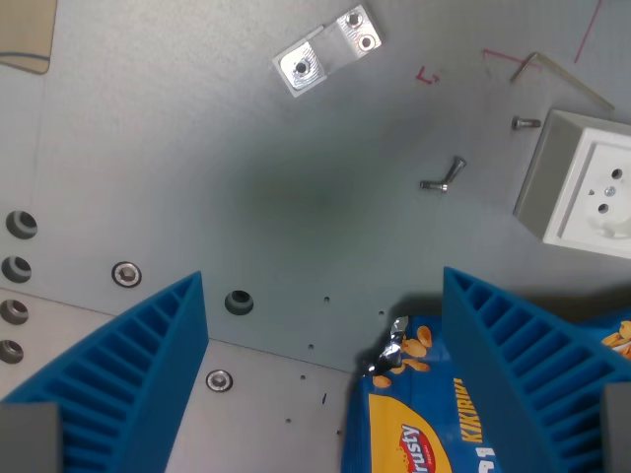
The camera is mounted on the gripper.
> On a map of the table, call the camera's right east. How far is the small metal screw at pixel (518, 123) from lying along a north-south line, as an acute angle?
Around 89°.
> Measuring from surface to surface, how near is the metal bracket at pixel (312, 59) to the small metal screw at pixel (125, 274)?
Around 6 in.
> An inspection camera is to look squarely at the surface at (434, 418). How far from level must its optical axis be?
Around 38°.
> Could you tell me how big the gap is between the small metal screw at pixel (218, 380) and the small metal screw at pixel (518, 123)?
Around 9 in.
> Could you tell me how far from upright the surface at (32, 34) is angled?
Around 90°.
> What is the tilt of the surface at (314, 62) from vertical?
Around 85°.
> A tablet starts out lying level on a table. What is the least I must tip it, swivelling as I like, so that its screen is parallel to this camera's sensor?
Around 24°.
